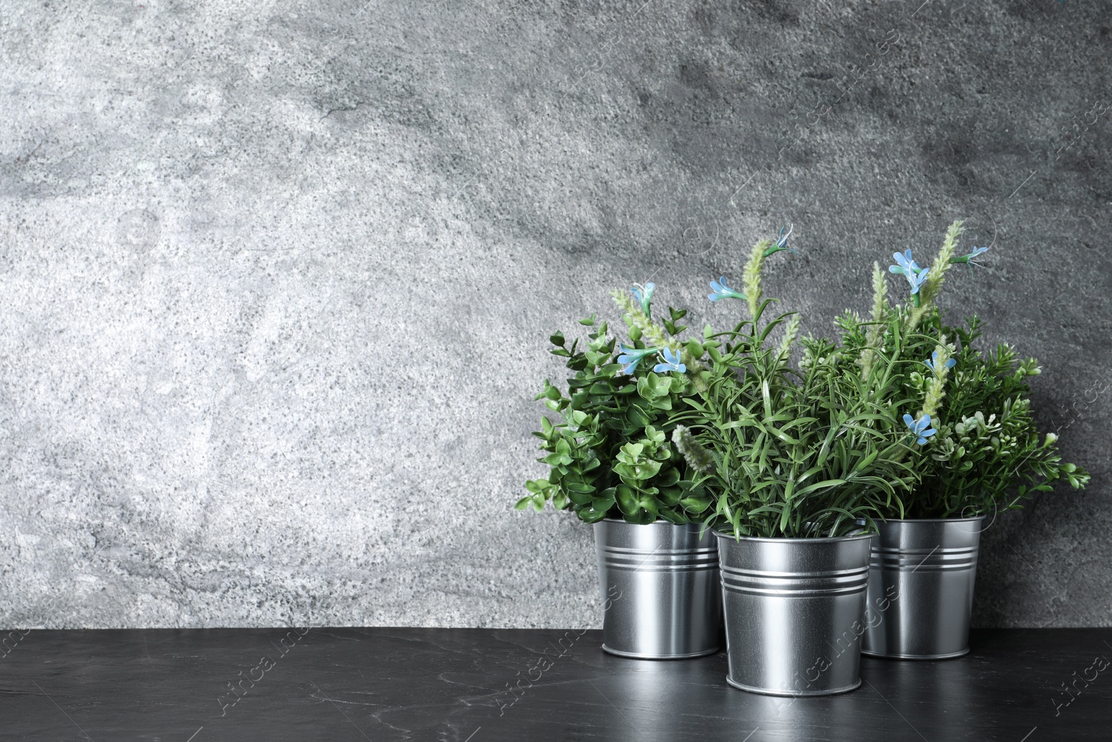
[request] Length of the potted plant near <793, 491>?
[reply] approx. 30.0 centimetres
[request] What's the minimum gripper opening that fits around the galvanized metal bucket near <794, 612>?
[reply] approx. 10.1 centimetres
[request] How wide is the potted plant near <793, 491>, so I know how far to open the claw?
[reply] approx. 14.3 centimetres
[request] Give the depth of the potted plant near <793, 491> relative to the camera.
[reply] approx. 82.7 centimetres
